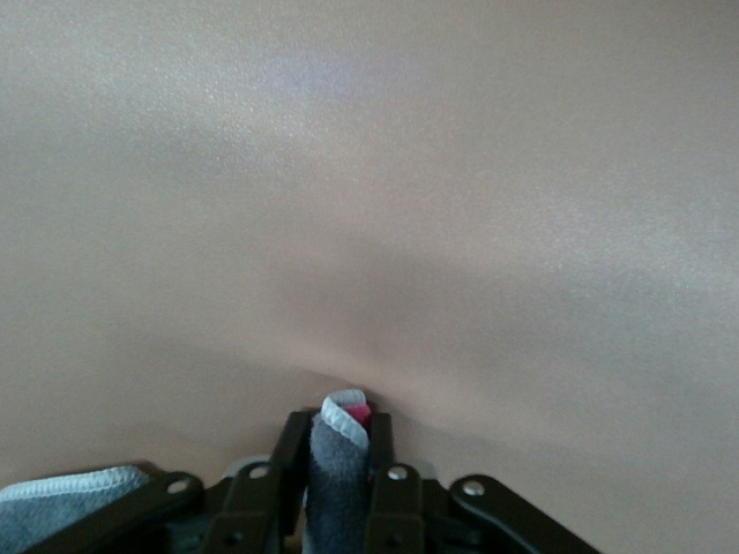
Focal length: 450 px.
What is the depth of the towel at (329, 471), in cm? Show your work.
Physical size ~ 1.7 cm
Opposite edges: (309, 470), (367, 474)
Apparent size = sqrt((367 - 309)**2 + (474 - 470)**2) = 58 px
Distance from the camera = focal length * physical size / apparent size = 450 * 1.7 / 58 = 13.2 cm
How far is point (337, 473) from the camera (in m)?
0.128
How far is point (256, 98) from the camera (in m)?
0.145
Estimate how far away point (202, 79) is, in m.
0.144
